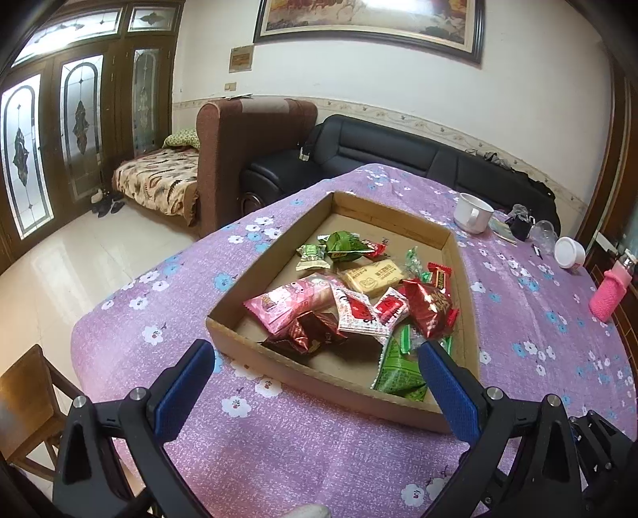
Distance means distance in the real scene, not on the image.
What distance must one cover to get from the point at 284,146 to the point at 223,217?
24.79 inches

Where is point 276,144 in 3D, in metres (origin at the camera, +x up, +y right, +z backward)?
(0.813, -0.257, -1.439)

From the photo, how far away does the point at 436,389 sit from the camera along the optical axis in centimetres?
8.6

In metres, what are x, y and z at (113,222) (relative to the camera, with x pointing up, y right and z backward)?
(0.436, -1.863, -1.653)

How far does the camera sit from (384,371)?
15.8 centimetres

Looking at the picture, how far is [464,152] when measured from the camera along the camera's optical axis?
128.7 centimetres

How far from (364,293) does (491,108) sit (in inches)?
70.63

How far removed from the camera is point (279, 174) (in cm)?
124.9

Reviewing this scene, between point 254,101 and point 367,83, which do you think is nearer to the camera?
point 254,101

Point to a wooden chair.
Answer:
[24, 399]

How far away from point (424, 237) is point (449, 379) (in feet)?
1.051

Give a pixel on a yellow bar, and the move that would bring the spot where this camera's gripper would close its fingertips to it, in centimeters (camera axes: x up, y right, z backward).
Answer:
[373, 277], offset (2.6, 6.1, -12.6)

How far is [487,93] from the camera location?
1.027m

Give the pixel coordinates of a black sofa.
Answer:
[399, 148]

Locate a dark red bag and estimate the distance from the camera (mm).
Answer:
(431, 307), 193 mm

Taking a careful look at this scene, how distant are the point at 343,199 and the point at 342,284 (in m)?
0.185

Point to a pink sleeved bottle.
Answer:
[608, 293]

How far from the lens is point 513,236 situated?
494 mm

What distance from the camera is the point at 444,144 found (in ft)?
4.352

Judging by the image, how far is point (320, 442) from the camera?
0.441 ft

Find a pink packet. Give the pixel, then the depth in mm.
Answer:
(287, 303), 202 mm

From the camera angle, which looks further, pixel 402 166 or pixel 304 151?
pixel 304 151

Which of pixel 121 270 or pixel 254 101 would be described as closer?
pixel 254 101
